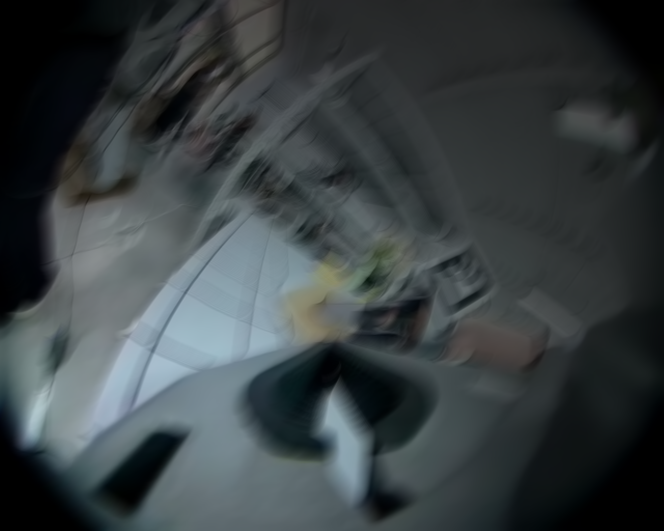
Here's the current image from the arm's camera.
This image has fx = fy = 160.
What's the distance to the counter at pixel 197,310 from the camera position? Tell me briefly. From the lens, the counter at pixel 197,310 is about 112 millimeters away.
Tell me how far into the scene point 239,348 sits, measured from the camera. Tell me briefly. The range from the camera to point 239,348 is 116 millimeters.
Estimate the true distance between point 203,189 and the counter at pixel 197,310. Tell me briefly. The direct distance between point 203,189 and the counter at pixel 197,310 works out to 2348 millimeters.
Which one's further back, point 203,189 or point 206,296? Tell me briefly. Looking at point 203,189 and point 206,296, the one further back is point 203,189.
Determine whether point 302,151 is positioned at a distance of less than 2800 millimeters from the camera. Nope
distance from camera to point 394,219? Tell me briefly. Measured from the camera, point 394,219 is 1578 millimeters away.
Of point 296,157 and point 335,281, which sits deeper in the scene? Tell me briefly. As for point 296,157 and point 335,281, the farther away is point 296,157.
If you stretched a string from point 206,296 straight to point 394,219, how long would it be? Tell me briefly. A string stretched from point 206,296 to point 394,219 would measure 1723 millimeters.
